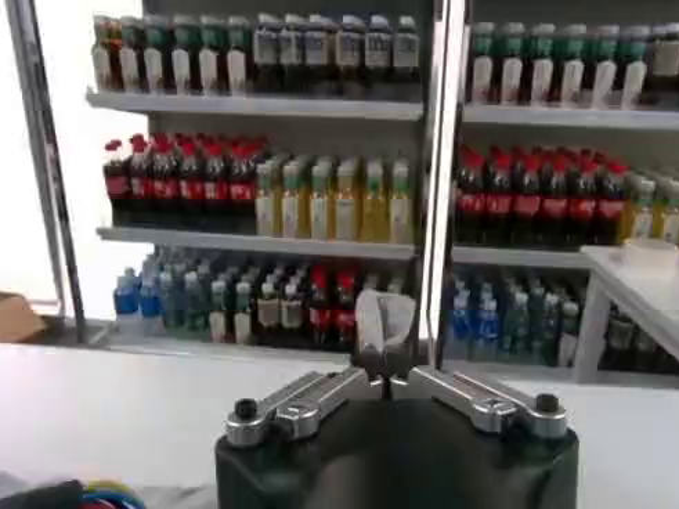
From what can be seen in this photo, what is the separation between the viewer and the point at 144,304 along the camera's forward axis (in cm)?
135.4

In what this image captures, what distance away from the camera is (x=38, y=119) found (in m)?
1.921

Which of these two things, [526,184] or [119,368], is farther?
[526,184]

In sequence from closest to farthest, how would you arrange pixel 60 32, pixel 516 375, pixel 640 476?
pixel 640 476 → pixel 516 375 → pixel 60 32

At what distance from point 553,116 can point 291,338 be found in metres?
0.907

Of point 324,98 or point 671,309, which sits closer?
point 671,309

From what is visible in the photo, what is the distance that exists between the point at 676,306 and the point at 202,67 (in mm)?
1163

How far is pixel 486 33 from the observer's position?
1083mm

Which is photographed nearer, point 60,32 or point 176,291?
point 176,291

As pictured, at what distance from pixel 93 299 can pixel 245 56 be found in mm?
1496

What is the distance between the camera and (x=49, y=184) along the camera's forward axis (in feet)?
6.556

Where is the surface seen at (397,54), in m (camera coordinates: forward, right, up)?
(1.135, 0.146, 0.495)

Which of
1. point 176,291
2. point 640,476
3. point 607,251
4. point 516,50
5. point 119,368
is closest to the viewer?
point 640,476

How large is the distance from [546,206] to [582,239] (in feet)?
0.450

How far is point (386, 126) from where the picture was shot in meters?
1.486

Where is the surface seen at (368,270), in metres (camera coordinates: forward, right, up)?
(1.424, 0.093, -0.050)

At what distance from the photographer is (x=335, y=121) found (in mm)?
1497

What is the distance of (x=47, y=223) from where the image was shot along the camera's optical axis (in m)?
2.046

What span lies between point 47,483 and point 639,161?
1.621m

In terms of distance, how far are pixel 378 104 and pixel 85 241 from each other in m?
1.574

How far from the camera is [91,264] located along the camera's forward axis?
2.112 meters

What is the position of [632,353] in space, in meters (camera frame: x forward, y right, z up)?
(1.180, 0.798, -0.268)

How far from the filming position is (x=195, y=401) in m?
0.441
